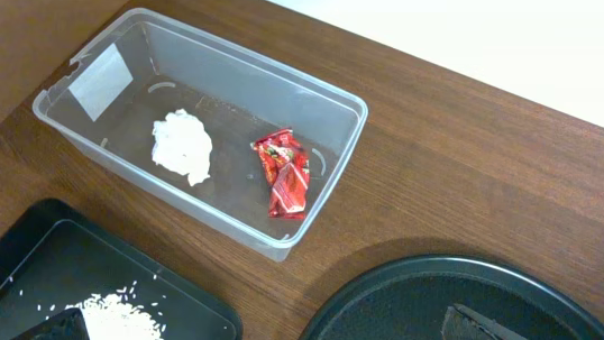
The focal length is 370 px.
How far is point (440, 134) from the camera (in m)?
0.481
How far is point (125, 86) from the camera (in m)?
0.479
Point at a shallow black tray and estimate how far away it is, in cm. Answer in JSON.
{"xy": [58, 259], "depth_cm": 40.1}
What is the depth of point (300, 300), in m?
0.389
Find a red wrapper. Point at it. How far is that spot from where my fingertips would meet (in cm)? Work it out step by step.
Where the fingertips would meet: at (265, 326), depth ~ 9.5 cm
Red wrapper: at (278, 147), depth ~ 43.2 cm
Ahead = object depth - fingertip depth = 43.2 - 9.5 = 33.7 cm
Right of the fingertips ~ 1.3 cm
Down from the fingertips ~ -9.3 cm
Straight-line distance = sqrt(ahead**2 + right**2 + down**2) = sqrt(33.7**2 + 1.3**2 + (-9.3)**2) = 35.0 cm
